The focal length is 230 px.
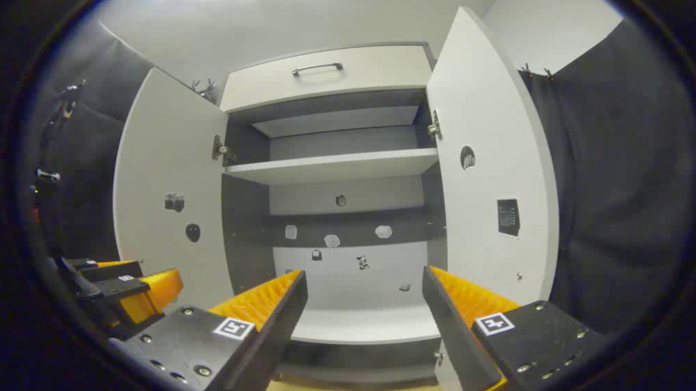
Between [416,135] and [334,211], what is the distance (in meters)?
0.346

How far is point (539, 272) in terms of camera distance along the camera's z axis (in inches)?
4.63

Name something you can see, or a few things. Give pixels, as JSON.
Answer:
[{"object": "pale back wall", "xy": [361, 9]}]

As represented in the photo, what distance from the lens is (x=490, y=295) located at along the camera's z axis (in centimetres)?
9.0

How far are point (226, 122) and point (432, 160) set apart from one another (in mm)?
464

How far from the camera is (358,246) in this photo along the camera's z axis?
0.636 meters

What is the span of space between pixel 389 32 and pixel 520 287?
161.5cm

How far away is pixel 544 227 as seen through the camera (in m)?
0.118

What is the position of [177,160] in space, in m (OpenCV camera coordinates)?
(-0.288, -0.059, 0.288)

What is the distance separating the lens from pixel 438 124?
1.150 feet

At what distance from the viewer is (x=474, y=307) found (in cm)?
8.3

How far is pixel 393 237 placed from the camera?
2.050ft

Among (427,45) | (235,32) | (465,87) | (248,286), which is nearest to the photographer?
(465,87)

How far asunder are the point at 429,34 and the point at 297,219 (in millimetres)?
1697

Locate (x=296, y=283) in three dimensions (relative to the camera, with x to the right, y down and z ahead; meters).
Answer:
(-0.033, 0.063, 0.129)

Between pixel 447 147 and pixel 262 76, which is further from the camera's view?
pixel 262 76

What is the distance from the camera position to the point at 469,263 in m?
0.265
